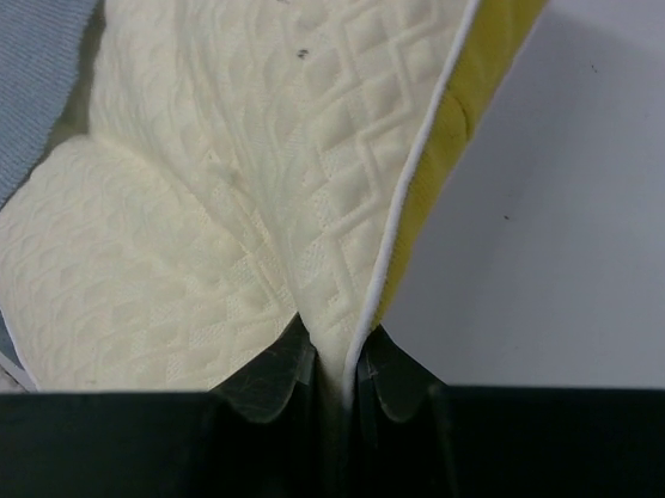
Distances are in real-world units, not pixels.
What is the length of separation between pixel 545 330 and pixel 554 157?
12.1cm

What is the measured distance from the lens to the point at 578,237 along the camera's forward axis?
32.3cm

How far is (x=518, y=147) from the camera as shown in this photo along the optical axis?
331mm

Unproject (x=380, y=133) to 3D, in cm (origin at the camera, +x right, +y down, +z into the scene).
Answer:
(1.3, -3.0, 12.2)

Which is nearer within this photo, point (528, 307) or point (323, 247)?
point (323, 247)

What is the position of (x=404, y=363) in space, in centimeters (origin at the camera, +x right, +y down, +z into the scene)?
(1.5, 2.3, 9.4)

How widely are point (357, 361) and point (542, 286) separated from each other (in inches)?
10.29

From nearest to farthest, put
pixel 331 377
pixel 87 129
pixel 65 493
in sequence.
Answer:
pixel 65 493
pixel 331 377
pixel 87 129

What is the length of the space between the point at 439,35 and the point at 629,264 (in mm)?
269

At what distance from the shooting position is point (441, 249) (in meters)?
0.34

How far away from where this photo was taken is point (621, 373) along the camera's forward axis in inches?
12.30

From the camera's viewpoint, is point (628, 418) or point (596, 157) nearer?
point (628, 418)

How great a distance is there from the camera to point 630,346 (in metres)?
0.31

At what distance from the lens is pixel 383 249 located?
11.2 centimetres

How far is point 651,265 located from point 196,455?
1.184 ft

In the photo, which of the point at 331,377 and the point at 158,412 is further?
the point at 331,377

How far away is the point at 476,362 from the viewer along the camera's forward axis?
1.070 feet

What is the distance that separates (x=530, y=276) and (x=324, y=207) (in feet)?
0.82

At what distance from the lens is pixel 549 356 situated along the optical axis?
0.32 metres

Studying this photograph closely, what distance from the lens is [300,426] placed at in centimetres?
7.4

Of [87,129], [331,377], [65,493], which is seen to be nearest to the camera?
[65,493]

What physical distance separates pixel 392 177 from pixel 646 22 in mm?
325

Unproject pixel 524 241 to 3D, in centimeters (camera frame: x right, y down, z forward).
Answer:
(13.5, -0.5, 32.7)
